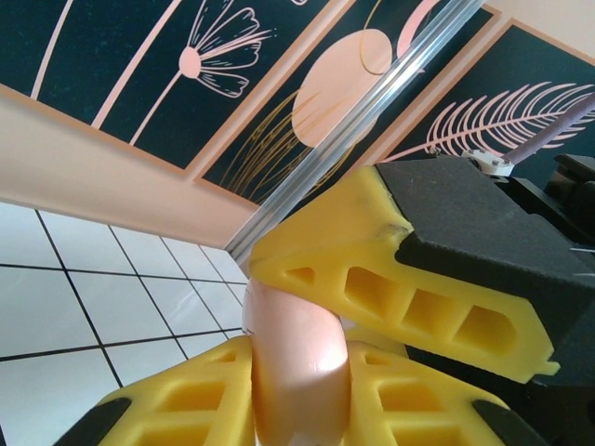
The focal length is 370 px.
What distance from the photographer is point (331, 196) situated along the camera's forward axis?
0.09m

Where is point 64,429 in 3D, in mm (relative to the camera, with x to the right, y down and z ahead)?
(-169, 150, 266)

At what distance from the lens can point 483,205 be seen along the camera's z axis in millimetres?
79

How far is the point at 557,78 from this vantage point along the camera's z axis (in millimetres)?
655

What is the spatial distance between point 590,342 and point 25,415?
0.33 meters

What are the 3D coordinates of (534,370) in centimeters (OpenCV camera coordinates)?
(4.6, 2.8, 7.0)

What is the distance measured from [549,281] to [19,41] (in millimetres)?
448

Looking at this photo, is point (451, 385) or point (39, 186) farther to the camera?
point (39, 186)

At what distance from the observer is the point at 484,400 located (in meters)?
0.06

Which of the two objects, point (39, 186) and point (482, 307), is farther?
point (39, 186)

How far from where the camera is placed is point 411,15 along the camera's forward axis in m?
0.68

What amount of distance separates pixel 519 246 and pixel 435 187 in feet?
0.08

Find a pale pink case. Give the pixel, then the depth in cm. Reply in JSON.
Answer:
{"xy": [296, 362], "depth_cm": 7.2}

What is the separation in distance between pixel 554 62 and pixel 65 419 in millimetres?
872

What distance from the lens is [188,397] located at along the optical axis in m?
0.07

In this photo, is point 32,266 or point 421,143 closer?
point 32,266

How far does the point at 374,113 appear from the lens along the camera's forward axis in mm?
779

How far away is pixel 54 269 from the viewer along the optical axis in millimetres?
378
